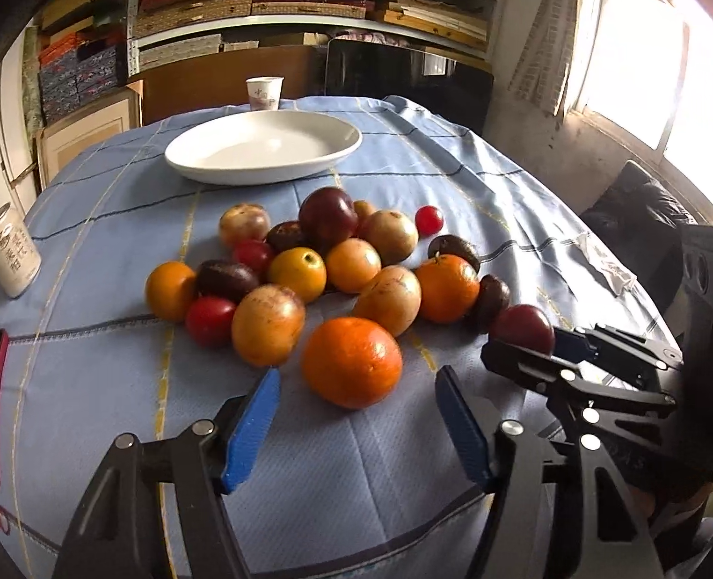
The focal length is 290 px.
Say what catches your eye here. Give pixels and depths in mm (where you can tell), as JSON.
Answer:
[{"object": "white oval plate", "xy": [264, 146], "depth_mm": 359}, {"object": "white can", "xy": [11, 253]}, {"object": "paper cup", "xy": [265, 92], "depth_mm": 431}, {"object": "blue checked tablecloth", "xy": [409, 178], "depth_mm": 340}]

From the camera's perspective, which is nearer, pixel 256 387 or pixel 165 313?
pixel 256 387

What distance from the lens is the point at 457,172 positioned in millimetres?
368

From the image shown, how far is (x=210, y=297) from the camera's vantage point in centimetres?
14.9

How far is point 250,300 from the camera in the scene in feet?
0.444

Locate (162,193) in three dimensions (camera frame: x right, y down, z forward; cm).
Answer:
(-22.4, -11.4, 26.5)

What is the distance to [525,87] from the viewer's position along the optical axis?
105.4cm

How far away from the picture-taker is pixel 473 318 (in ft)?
0.576

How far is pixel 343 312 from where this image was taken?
187 millimetres

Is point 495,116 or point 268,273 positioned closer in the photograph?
point 268,273

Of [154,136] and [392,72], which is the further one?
[392,72]

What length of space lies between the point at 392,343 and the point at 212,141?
394 mm

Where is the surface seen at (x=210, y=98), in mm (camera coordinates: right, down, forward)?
(-655, -864, 961)

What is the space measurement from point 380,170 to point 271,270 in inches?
9.44

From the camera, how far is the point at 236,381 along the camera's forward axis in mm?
143

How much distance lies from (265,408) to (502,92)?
1890mm

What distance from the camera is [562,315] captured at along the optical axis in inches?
8.30

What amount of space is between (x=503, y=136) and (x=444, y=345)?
1.757 meters
